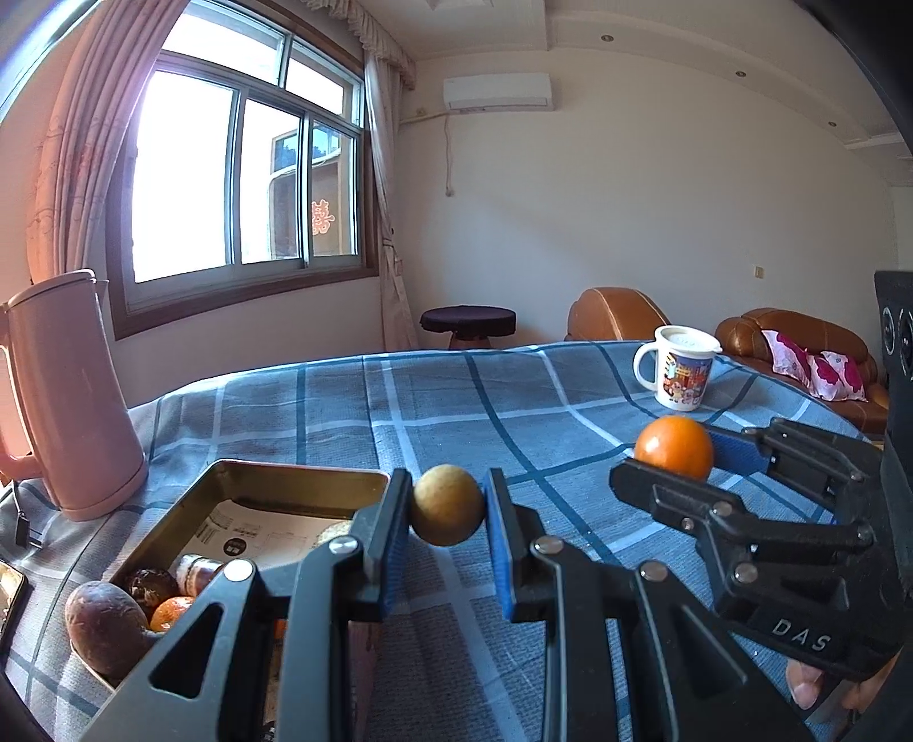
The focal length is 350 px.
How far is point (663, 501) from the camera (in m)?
0.096
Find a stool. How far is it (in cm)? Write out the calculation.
Pixel: (467, 321)
Opposite edges: (422, 328), (516, 325)
Size in the image = √((516 − 422)² + (328 − 325)²) = 94 px
Physical size ≈ 57.1 cm
Depth = focal length × physical size / size in the image = 350 × 57.1 / 94 = 212.6 cm
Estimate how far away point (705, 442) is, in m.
0.107
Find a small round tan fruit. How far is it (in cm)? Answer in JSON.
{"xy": [447, 504], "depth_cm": 10.2}
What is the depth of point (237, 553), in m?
0.194
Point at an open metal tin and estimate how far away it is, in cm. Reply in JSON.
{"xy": [298, 478], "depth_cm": 23.2}
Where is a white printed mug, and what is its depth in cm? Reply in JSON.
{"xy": [681, 367], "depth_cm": 37.6}
